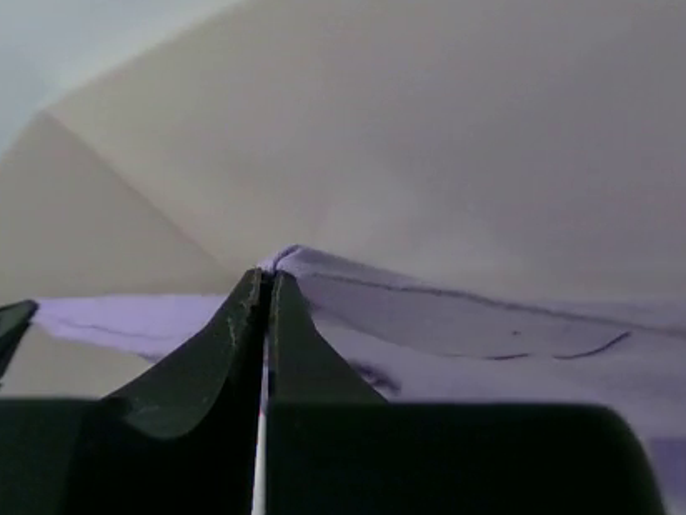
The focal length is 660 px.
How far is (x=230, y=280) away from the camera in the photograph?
1.08 m

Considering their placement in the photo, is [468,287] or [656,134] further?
[468,287]

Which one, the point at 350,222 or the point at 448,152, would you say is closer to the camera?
the point at 448,152

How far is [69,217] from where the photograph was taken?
88.6 centimetres

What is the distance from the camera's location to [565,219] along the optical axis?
563 millimetres

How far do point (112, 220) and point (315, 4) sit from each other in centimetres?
57.6

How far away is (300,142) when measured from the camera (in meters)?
0.63

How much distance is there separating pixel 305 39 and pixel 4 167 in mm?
528

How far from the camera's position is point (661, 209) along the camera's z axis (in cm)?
50.4

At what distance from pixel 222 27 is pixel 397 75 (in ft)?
0.53

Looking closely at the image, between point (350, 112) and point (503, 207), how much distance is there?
15.9 centimetres

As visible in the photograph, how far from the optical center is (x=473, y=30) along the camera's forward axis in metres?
0.43

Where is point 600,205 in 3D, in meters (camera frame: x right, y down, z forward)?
(0.203, -0.042, 0.529)

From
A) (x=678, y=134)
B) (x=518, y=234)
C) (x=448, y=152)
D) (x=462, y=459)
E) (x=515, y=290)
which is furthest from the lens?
(x=515, y=290)

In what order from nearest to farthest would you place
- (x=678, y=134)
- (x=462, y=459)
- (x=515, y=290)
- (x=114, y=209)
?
(x=462, y=459) → (x=678, y=134) → (x=515, y=290) → (x=114, y=209)

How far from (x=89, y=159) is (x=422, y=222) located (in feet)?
1.69

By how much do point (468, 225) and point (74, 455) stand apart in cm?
61.5

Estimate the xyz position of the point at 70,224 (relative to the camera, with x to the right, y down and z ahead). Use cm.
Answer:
(-38.1, -4.6, 88.9)

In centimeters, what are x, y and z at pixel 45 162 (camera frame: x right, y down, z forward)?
(-40.8, -12.9, 86.1)

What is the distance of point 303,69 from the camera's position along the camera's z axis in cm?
53.6

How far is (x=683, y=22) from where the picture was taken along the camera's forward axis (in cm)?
36.5

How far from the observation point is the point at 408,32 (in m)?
0.46

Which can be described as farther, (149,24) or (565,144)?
(149,24)
